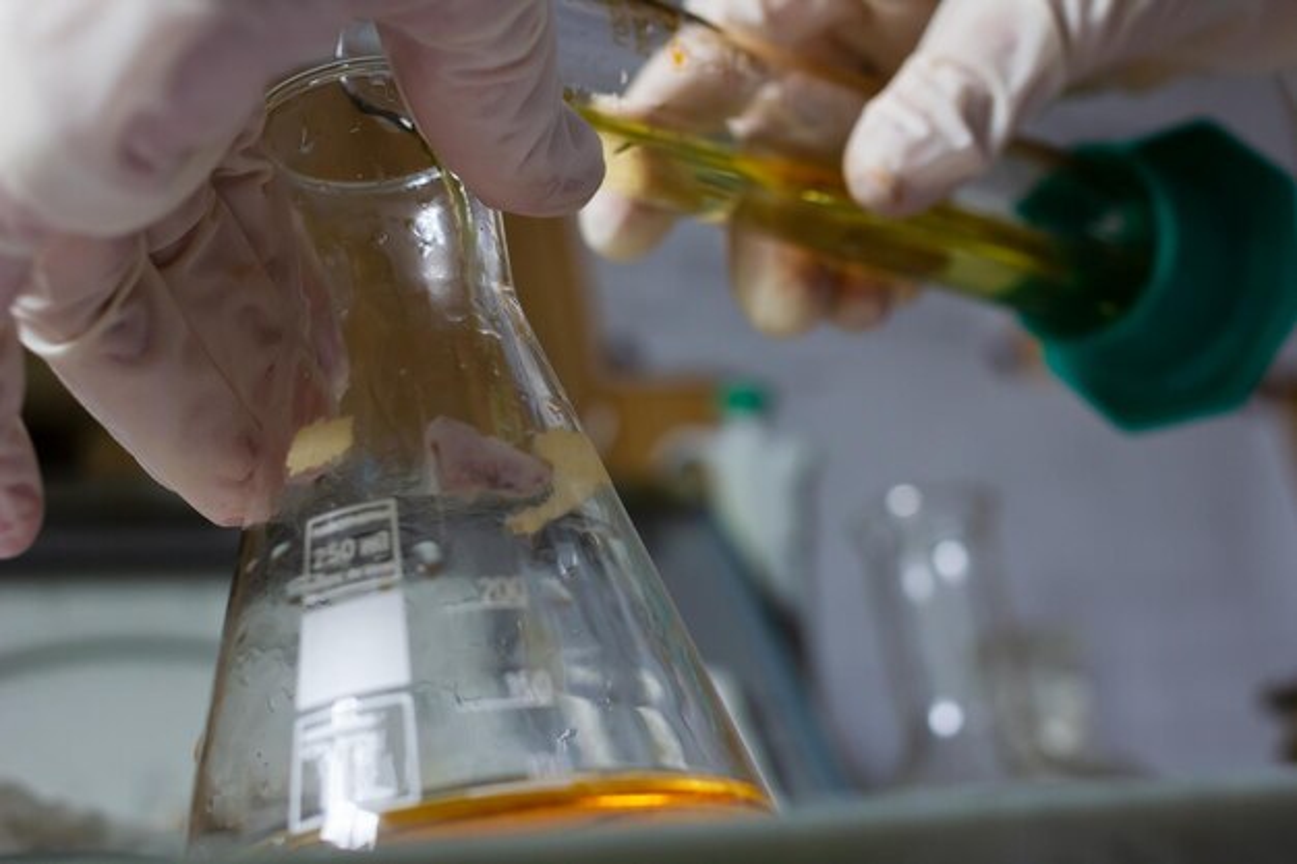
1. I want to know how far the yellow liquid in flask at 566,807 is from the camera. Use centimeters.
39.5
2. Which is the closer of the two, the spot at pixel 761,7 or the spot at pixel 355,492?
spot at pixel 355,492
3. What is the distance between the camera and the conical flask at 440,545? Use centimeters.
42.3
